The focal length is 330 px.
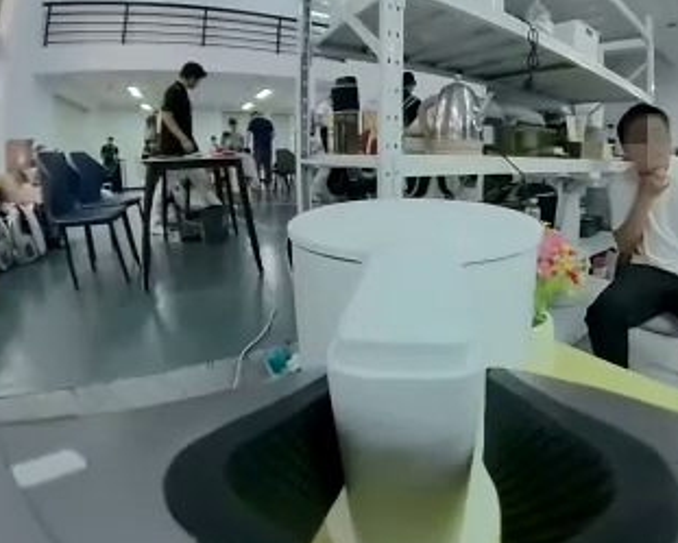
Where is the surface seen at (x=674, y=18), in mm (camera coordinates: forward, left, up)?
(1778, -3681, 2790)

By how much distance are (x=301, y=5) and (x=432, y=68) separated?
64.7 centimetres

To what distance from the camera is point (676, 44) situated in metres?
2.255

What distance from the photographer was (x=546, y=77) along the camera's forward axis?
114.9 cm

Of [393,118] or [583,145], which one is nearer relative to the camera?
[393,118]

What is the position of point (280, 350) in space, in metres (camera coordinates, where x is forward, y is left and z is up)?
(1.347, 0.234, -0.309)

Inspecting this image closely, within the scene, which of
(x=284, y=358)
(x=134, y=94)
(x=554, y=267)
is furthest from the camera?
(x=134, y=94)

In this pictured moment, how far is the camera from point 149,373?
49.13 inches

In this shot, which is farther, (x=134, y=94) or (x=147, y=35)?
(x=134, y=94)

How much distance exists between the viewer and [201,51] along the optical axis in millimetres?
5163

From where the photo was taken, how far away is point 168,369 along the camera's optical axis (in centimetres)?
128.5

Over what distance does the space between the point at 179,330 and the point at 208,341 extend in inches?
8.02

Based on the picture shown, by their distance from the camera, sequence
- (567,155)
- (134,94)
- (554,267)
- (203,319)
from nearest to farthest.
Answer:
(554,267) < (567,155) < (203,319) < (134,94)

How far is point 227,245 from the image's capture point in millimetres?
2866

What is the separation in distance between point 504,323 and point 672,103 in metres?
6.024

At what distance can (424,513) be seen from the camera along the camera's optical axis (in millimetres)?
93

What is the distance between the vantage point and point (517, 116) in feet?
3.954

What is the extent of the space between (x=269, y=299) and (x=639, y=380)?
1.705 m

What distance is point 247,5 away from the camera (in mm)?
5004

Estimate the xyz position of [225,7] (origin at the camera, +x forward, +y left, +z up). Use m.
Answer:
(4.931, 2.344, 4.591)

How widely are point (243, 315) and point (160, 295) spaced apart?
61.1 cm

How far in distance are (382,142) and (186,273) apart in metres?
1.956

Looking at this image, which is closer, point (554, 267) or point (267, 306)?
point (554, 267)
